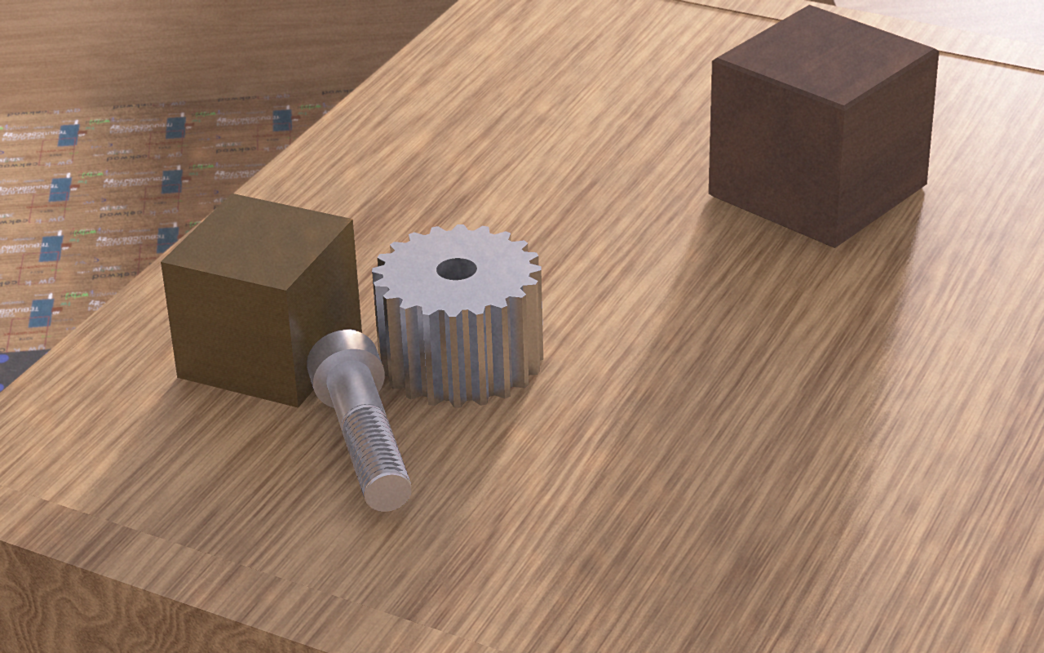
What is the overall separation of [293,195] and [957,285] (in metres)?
0.16

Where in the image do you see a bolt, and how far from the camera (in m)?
[360,414], 0.444 m

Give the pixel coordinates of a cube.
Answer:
(259, 295)

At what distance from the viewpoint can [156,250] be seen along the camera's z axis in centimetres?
293.5

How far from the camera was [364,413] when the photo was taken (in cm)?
44.4

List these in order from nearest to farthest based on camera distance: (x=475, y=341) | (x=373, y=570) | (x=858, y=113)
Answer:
(x=373, y=570) < (x=475, y=341) < (x=858, y=113)

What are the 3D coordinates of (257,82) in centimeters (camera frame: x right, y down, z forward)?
(-40.0, -36.9, 327.7)

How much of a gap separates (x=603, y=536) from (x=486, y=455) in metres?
0.04

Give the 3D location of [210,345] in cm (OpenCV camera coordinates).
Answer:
(-6.7, 0.4, 46.8)

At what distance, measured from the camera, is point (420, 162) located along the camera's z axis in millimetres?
552

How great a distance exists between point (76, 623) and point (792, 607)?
0.14 meters

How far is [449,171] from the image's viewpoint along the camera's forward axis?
0.55 metres

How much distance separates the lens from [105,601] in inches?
16.79

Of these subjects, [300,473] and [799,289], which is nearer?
[300,473]

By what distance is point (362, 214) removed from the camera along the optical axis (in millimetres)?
532

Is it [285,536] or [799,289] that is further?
[799,289]

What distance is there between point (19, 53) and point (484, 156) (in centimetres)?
278.1

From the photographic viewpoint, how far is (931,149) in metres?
0.55

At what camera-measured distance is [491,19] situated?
2.028ft
